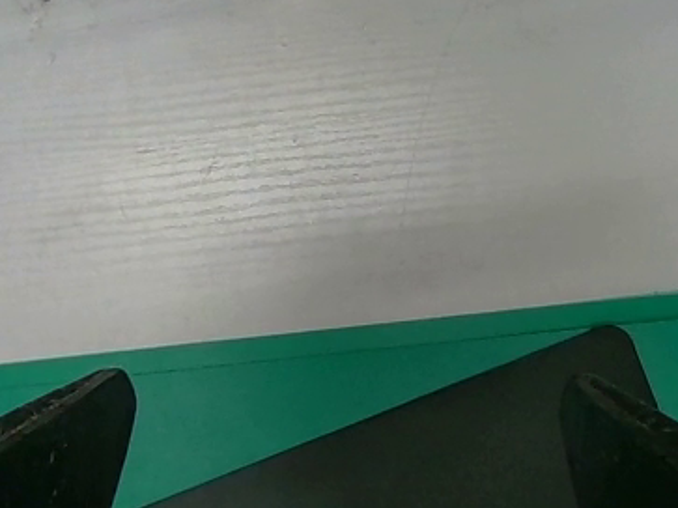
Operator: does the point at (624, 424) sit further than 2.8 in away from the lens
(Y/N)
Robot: Y
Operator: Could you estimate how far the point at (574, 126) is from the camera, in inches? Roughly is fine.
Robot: approx. 11 in
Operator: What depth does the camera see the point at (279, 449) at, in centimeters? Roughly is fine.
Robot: approx. 29 cm
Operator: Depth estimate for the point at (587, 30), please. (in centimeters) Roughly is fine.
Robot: approx. 28 cm
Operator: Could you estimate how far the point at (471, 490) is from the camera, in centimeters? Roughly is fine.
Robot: approx. 28 cm
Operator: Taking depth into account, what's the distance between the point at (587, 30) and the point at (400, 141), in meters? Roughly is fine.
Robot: approx. 0.08 m
